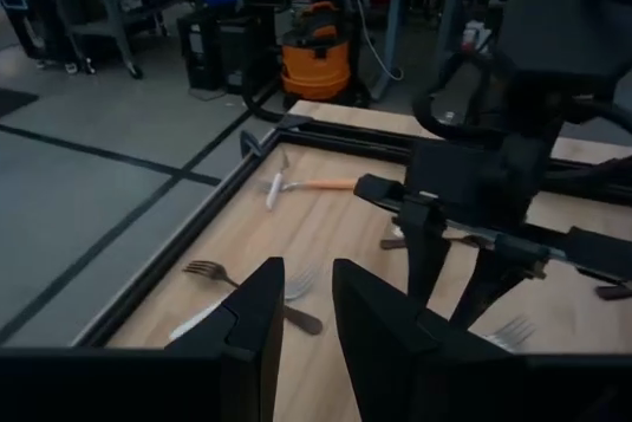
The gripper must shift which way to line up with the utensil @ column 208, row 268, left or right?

Left.

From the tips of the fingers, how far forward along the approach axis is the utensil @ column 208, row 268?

About 0.357 metres.

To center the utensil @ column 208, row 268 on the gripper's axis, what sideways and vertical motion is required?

Left by 0.107 metres and down by 0.189 metres.

